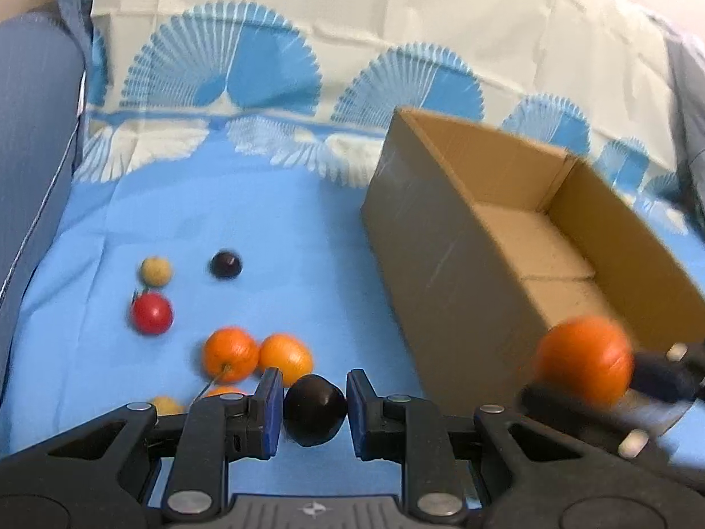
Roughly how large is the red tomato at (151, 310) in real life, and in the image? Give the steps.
Actual size ≈ 3.2 cm
Opposite edges: (151, 292), (151, 335)
Size in the image = 335 − 292 = 43 px
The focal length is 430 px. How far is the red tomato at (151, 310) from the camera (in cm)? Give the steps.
Distance from the camera = focal length × actual size ÷ size in the image = 430 × 3.2 ÷ 43 = 32.0 cm
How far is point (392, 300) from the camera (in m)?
0.388
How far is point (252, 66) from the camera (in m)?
0.520
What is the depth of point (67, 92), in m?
0.376
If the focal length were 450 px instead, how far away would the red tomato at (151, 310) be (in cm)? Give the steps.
Distance from the camera = focal length × actual size ÷ size in the image = 450 × 3.2 ÷ 43 = 33.5 cm
